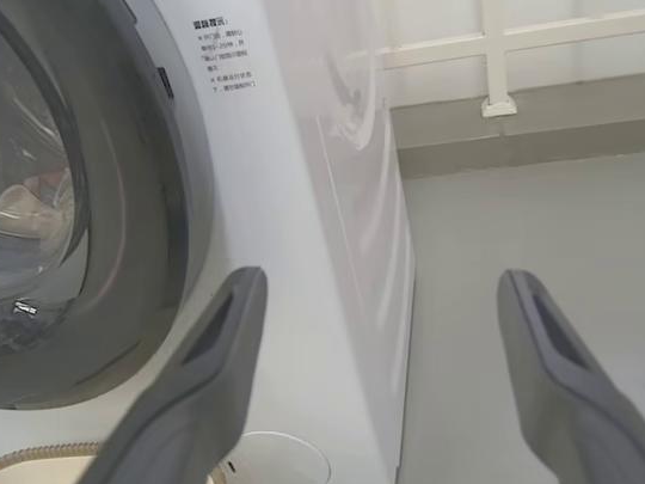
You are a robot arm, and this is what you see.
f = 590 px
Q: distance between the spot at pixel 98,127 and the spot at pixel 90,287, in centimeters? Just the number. 13.3
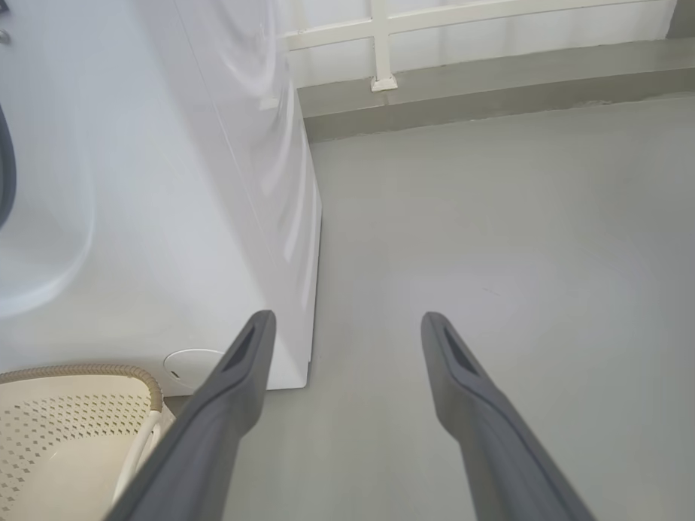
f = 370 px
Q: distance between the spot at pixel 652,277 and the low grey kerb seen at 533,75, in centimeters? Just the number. 61.5
